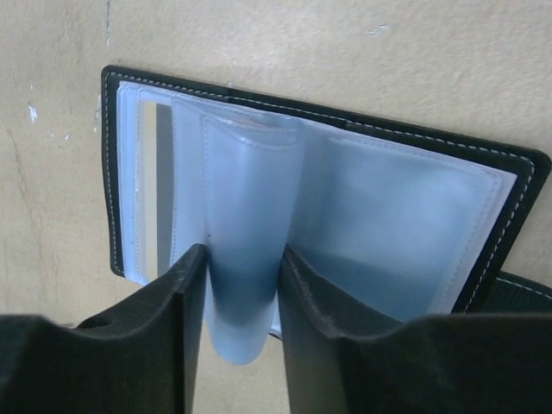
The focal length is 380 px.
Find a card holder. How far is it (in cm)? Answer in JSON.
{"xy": [254, 172], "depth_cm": 12.6}
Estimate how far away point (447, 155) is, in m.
0.114
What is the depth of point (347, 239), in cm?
13.7
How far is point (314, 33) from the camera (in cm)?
11.9
